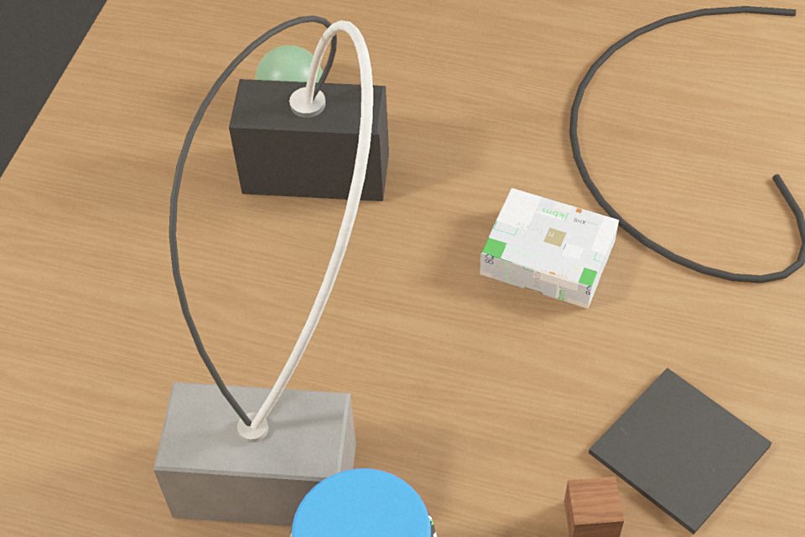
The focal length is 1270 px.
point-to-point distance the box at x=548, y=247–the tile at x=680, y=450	7.1 inches
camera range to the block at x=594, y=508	32.7 inches
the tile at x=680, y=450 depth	34.7 inches
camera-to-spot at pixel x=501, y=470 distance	34.7 inches
